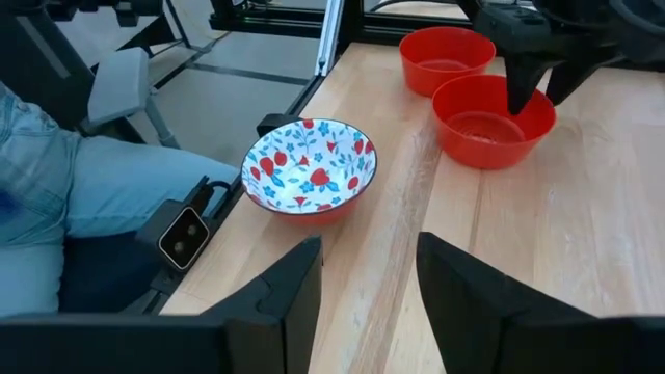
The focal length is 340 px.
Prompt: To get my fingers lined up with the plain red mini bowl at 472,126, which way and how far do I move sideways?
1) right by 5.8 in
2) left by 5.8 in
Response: 1

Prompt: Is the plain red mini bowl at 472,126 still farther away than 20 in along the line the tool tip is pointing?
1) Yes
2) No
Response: 2

